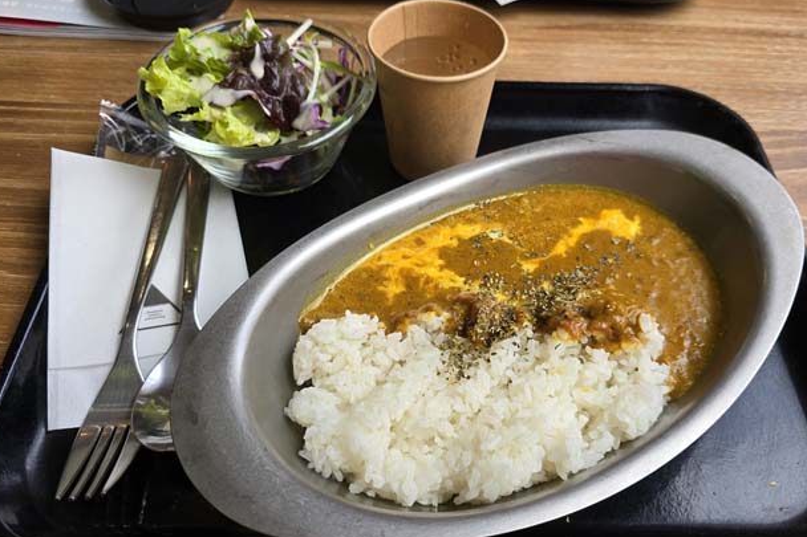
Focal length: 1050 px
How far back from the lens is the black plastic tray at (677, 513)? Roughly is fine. About 44 centimeters.
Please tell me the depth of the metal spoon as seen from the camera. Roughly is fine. Somewhere near 48 centimeters.
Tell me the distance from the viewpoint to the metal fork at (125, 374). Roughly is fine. It's 47 centimeters away.
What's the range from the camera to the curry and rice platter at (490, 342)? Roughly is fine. The depth is 48 centimeters.
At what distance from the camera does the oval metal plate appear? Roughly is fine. Maybe 47 centimeters.
